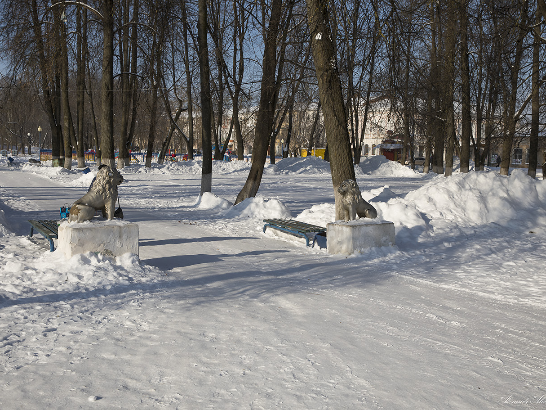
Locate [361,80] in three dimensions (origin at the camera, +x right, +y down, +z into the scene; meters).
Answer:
(1.83, -2.58, 9.75)

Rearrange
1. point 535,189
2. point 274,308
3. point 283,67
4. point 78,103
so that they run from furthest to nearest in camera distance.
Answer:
point 78,103
point 283,67
point 535,189
point 274,308

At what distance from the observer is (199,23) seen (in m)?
14.0

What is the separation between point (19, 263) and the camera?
576 cm

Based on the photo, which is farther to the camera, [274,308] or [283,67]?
[283,67]

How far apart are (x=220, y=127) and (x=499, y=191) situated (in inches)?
1230

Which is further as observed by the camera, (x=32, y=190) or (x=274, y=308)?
(x=32, y=190)

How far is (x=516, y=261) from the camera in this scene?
820cm

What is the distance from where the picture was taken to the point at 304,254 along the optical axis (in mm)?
8093

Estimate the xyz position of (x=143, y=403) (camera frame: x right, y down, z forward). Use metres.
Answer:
(-0.84, 1.28, 2.99)

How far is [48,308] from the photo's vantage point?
4543 millimetres

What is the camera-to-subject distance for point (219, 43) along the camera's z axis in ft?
49.0

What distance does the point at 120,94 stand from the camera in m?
30.0

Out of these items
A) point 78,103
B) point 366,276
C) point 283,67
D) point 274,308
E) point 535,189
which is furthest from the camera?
point 78,103

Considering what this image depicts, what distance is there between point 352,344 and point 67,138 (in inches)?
1090

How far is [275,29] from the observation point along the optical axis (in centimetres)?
1176

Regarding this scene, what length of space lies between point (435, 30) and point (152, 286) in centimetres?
746

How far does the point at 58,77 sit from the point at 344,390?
84.1 ft

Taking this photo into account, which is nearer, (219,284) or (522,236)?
(219,284)

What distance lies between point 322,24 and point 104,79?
9.92m

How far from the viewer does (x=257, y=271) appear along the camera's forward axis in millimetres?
6641

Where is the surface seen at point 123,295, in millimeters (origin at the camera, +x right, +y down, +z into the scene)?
(-1650, 996, 5119)

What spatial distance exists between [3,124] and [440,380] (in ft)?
48.6
